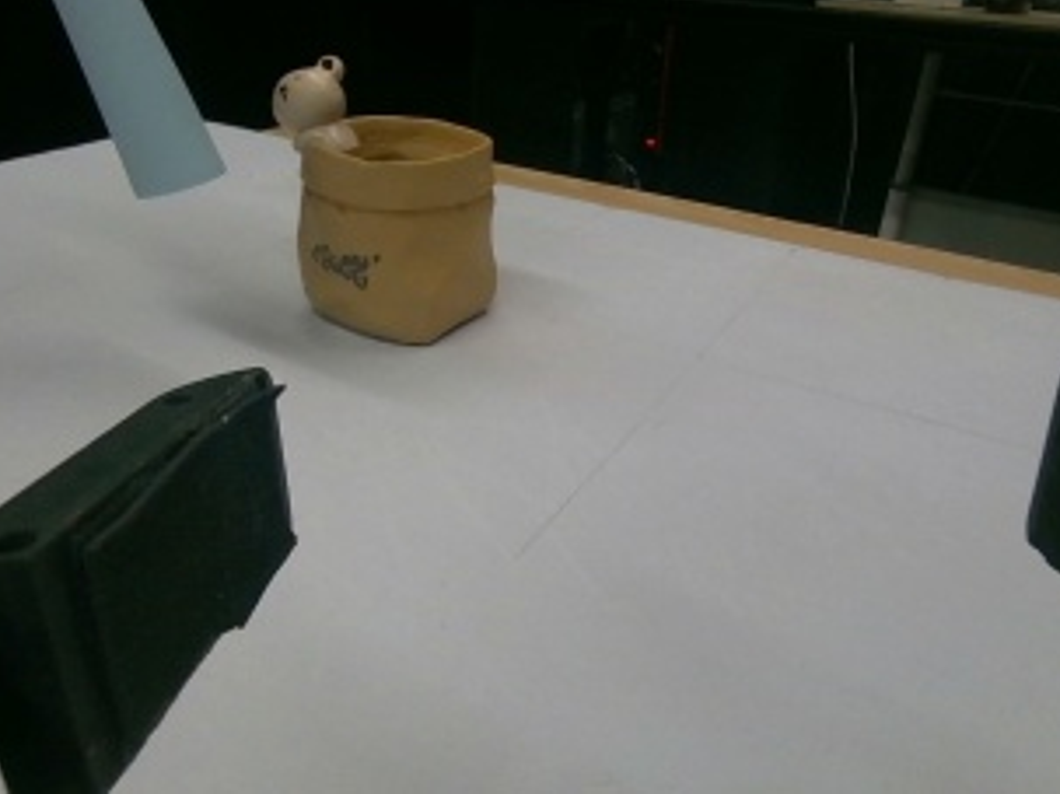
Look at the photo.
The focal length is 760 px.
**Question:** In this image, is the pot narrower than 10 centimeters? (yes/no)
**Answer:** Yes.

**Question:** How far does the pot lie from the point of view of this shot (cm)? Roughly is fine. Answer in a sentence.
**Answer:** It's about 30 centimeters away.

